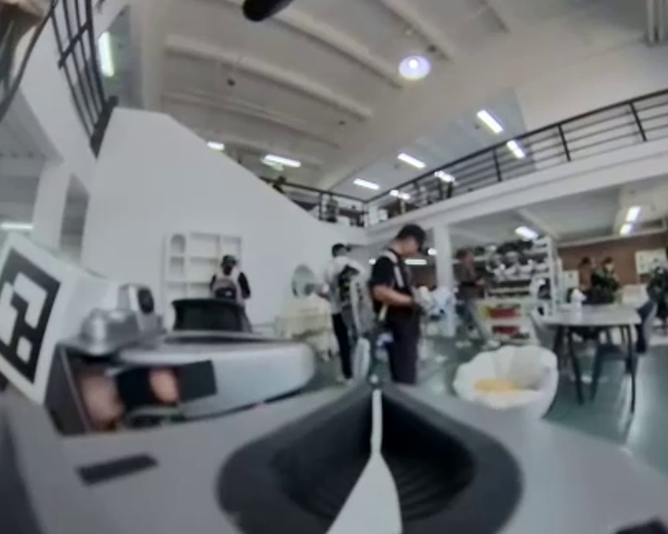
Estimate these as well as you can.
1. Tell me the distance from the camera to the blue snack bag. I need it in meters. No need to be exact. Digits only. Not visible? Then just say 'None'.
None
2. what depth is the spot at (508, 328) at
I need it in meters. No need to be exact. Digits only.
4.1
